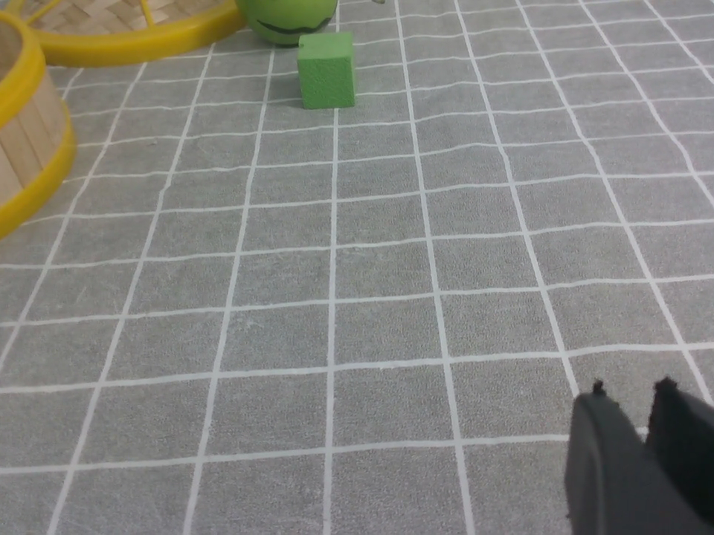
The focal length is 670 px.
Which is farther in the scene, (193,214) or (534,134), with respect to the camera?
(534,134)

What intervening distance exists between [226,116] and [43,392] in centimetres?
22.8

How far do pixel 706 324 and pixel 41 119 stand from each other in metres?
0.358

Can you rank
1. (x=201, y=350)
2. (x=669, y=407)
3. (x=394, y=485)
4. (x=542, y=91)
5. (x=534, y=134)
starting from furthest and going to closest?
(x=542, y=91) > (x=534, y=134) > (x=201, y=350) > (x=394, y=485) > (x=669, y=407)

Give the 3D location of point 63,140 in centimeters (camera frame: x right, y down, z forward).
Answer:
(-17.6, -7.7, 41.1)

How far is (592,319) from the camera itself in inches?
11.36

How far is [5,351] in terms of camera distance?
305 mm

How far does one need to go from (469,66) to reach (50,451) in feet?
1.181

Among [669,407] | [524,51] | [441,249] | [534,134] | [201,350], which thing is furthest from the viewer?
[524,51]

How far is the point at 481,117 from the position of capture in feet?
1.386

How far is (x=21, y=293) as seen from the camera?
1.095 ft

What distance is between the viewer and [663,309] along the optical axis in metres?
0.290

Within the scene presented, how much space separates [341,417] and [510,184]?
17.2 cm

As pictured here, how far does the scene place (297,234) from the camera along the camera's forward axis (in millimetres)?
351

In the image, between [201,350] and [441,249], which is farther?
[441,249]

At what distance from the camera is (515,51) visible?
48.7 centimetres

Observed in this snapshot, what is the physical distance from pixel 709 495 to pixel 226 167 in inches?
13.82

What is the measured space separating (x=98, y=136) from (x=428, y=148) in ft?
0.705

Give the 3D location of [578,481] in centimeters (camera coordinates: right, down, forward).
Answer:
(3.1, 3.0, 9.4)

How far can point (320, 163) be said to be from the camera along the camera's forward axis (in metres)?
0.399

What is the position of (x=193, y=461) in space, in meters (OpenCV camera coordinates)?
(-0.062, 0.073, 0.253)

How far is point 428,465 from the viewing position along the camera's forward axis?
24.3 cm

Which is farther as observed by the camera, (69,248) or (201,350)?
(69,248)
